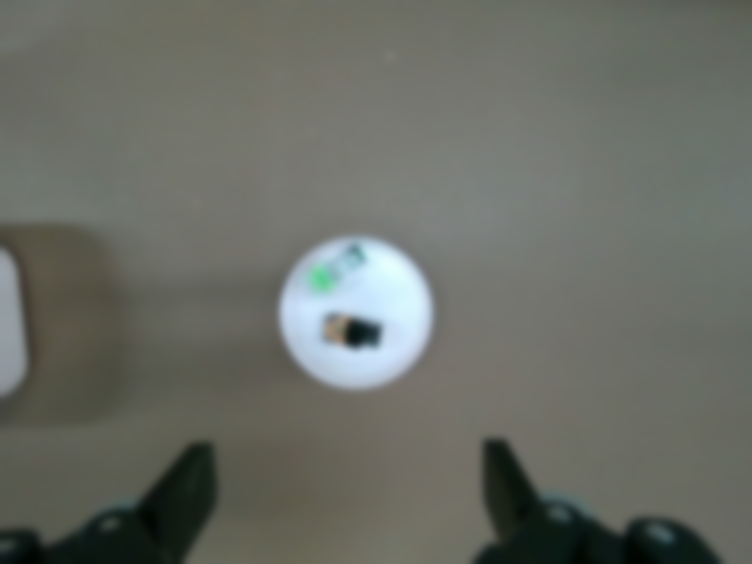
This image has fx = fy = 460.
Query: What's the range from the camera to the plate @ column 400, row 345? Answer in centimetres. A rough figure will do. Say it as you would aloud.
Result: Fifty-seven centimetres
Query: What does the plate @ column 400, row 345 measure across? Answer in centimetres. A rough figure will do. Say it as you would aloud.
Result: Nineteen centimetres
